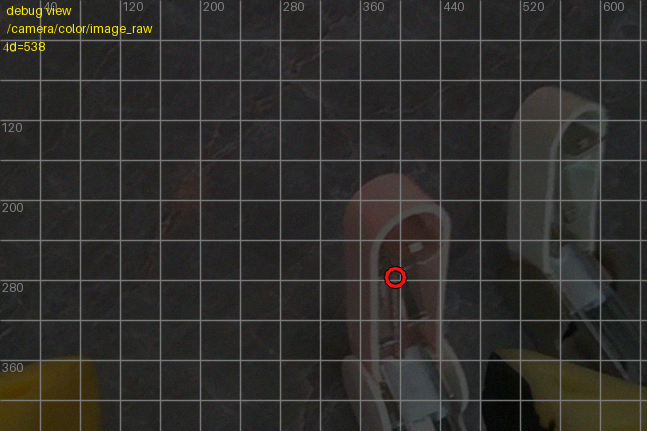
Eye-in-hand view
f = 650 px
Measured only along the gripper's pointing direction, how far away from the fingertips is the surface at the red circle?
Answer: About 6.9 centimetres along the axis.
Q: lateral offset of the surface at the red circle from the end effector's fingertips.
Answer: Best guess: 2.8 centimetres to the right.
